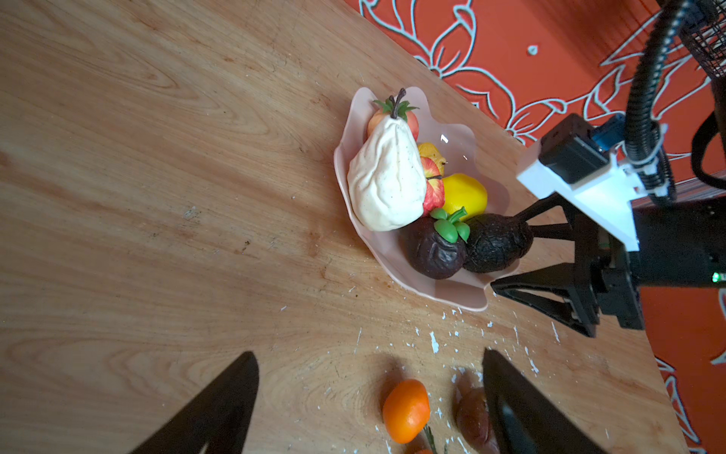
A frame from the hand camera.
Input: Before grasping the fruit bowl at [455, 293], should you move the gripper right? Reply YES or NO.
Output: YES
Input: what's the forward distance to the fruit bowl at [455, 293] from the fingertips along the approach axis
Output: 0.128 meters
